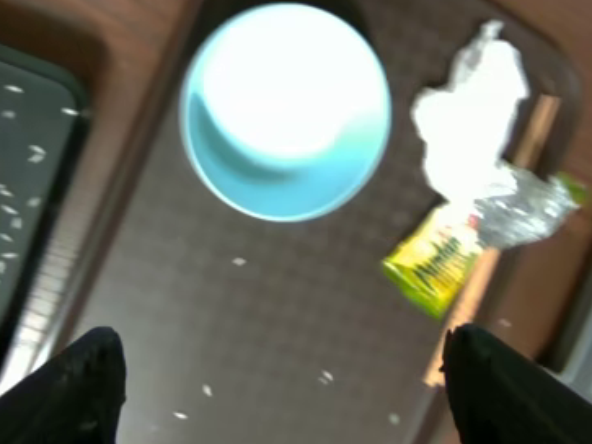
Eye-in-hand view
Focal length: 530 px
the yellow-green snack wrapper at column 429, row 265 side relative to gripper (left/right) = Right
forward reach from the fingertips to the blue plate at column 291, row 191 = 22 cm
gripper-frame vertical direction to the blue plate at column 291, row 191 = Down
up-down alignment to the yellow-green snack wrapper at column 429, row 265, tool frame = Down 16 cm
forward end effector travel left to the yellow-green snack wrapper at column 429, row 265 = 24 cm
